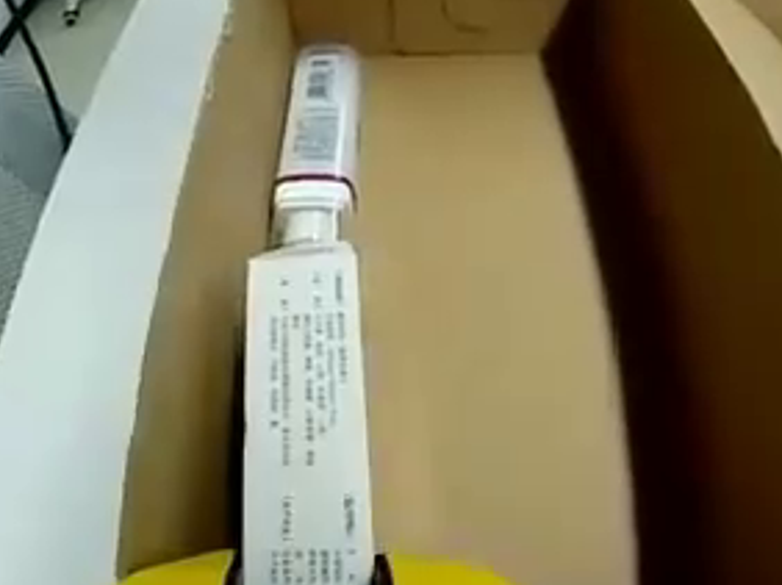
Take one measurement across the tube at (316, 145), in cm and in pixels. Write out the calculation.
Real size ≈ 2.7 cm
Endpoints: (283, 143), (355, 148)
Apparent size = sqrt((355 - 283)^2 + (148 - 143)^2) = 72 px
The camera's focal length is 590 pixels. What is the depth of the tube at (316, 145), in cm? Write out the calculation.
Depth = focal length * real size / apparent size = 590 * 2.7 / 72 = 22.1 cm
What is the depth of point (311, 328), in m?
0.135
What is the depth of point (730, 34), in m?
0.150
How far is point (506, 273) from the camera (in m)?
0.205
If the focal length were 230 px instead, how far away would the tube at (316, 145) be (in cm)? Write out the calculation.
Depth = focal length * real size / apparent size = 230 * 2.7 / 72 = 8.6 cm
